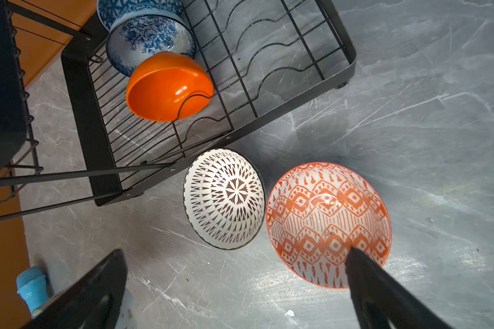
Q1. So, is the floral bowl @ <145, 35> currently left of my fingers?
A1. yes

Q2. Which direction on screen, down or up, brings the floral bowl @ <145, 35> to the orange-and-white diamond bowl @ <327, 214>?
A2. down

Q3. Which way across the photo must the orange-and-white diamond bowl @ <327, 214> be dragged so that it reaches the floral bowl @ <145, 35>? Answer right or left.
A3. left

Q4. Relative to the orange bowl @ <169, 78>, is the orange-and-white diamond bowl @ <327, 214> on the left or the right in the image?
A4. right

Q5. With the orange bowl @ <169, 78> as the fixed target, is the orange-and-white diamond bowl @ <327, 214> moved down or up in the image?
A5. up

